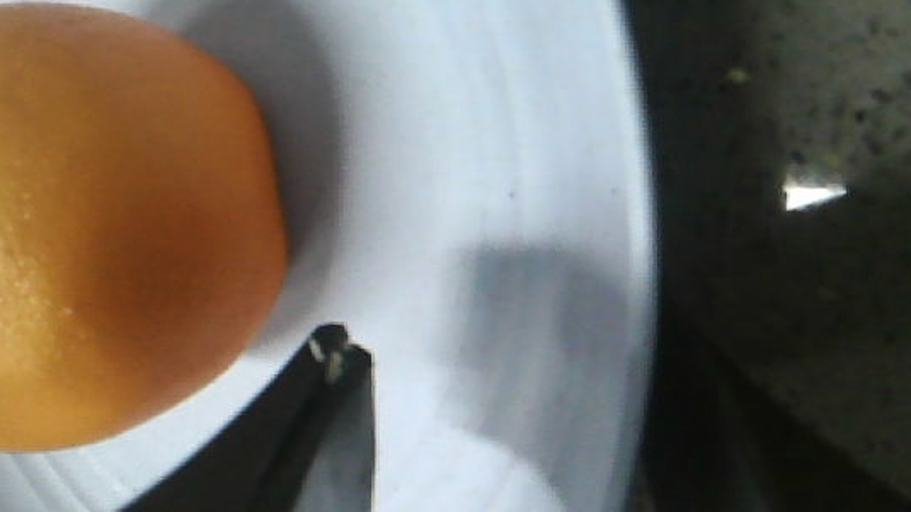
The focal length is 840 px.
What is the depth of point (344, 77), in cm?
15.7
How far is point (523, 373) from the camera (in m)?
0.14
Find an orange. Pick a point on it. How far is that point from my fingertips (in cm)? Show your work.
Where the fingertips would meet: at (503, 381), depth ≈ 11.7 cm
Orange: at (114, 238), depth ≈ 12.4 cm
Ahead = object depth − fingertip depth = 12.4 − 11.7 = 0.7 cm
Right of the fingertips ≈ -5.7 cm
Down from the fingertips ≈ -1.9 cm
Straight-line distance = √(ahead² + right² + down²) = √(0.7² + (-5.7)² + (-1.9)²) = 6.0 cm
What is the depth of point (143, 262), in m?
0.13
